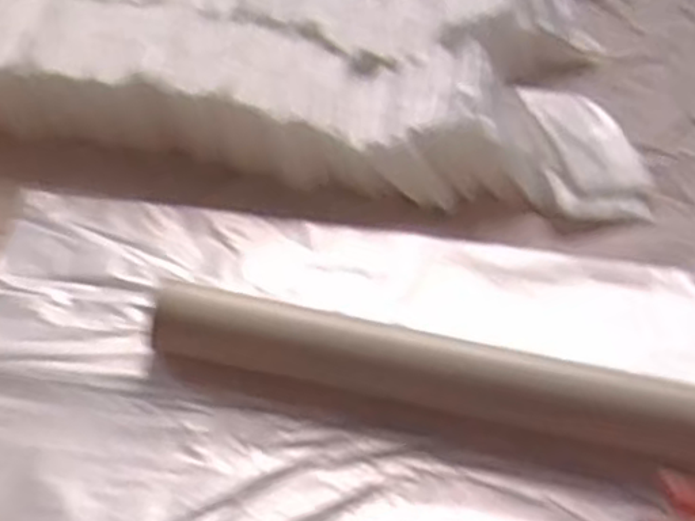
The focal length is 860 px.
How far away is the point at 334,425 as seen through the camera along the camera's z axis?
446 mm

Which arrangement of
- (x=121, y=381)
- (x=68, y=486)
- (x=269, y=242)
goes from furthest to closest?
(x=269, y=242) → (x=121, y=381) → (x=68, y=486)

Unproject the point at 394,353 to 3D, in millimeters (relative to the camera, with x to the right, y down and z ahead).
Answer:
(23, 49, 461)

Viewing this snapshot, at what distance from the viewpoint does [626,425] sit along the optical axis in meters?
0.46

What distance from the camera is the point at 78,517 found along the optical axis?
391 mm

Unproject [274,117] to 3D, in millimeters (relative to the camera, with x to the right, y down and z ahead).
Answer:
(-45, -88, 526)

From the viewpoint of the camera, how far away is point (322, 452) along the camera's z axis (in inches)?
17.17

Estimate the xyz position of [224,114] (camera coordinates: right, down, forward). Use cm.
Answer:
(-7.7, -9.1, 53.3)

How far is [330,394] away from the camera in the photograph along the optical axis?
456 millimetres

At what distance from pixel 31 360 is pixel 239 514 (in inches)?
5.47

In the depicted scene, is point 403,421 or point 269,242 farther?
point 269,242

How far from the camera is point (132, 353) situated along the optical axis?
1.485ft

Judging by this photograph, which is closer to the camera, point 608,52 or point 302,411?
point 302,411

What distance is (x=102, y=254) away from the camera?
493 mm

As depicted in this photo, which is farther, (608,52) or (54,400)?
(608,52)

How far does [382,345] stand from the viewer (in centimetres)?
46.1

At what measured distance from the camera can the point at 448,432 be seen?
0.46 metres

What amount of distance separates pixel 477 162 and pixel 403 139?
0.05 metres

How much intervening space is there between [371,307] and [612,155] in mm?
214

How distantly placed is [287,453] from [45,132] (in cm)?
28.2

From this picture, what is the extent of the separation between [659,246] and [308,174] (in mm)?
222

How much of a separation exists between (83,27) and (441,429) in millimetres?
342

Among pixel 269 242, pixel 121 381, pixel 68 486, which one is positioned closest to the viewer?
pixel 68 486
